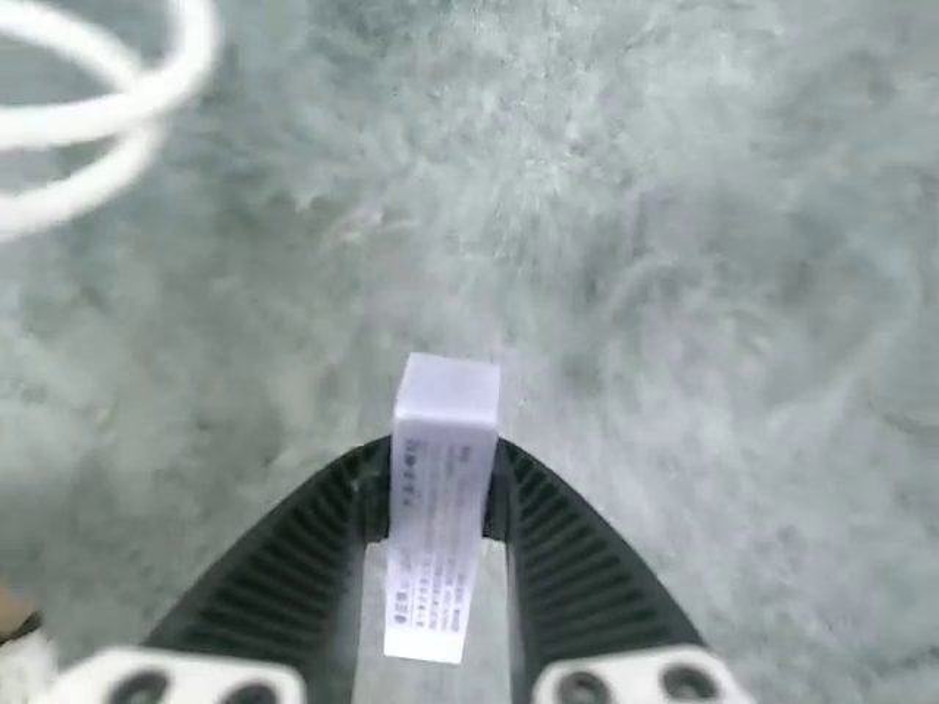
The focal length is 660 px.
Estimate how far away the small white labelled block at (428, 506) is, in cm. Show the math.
Actual span ≈ 1.8 cm
Opposite edges: (390, 502), (484, 514)
Apparent span = √((484 − 390)² + (514 − 502)²) = 95 px
Depth = focal length × actual span / apparent span = 660 × 1.8 / 95 = 12.5 cm
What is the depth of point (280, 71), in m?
0.165
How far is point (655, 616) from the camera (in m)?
0.086
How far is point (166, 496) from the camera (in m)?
0.211
